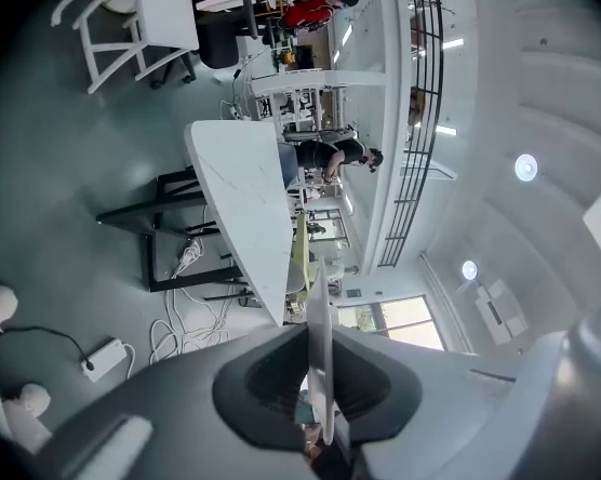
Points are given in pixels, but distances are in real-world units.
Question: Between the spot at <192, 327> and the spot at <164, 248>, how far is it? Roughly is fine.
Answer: 56 cm

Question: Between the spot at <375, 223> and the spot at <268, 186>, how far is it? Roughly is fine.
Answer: 398 cm

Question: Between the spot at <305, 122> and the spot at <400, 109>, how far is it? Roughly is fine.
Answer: 178 cm

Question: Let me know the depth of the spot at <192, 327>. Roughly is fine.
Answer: 95 cm

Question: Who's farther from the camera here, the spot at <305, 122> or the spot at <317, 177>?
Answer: The spot at <317, 177>

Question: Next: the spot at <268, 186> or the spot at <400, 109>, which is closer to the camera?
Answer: The spot at <268, 186>

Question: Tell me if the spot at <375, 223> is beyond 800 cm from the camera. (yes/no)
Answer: No

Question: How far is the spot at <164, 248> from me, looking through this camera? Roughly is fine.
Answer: 84 cm

